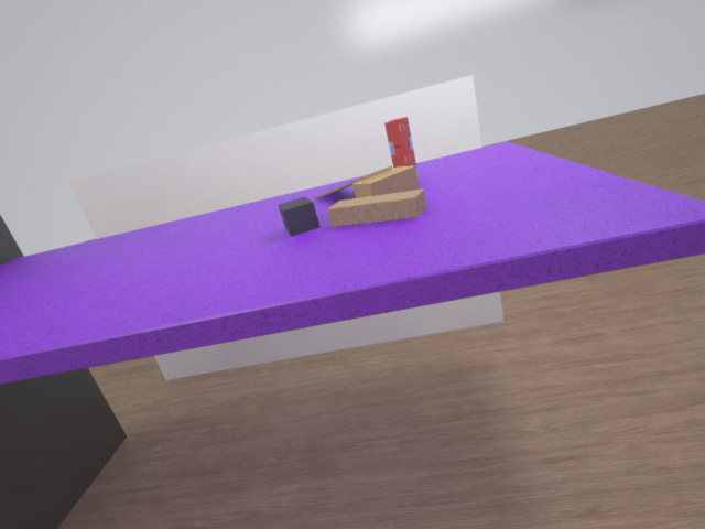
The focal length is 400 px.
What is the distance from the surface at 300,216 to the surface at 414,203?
approx. 167 millimeters
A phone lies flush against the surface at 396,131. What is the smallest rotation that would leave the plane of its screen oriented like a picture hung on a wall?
approx. 1 deg
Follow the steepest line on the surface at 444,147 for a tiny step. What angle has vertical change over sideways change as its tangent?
approx. 90 deg
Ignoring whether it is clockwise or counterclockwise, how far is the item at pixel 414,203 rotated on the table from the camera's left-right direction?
approx. 26 deg
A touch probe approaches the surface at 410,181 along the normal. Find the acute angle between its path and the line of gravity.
approx. 90 deg
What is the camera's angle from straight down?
approx. 70 deg
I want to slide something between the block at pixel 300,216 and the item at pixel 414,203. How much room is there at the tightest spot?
approx. 22 millimeters
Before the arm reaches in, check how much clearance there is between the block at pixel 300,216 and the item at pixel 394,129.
approx. 178 millimeters
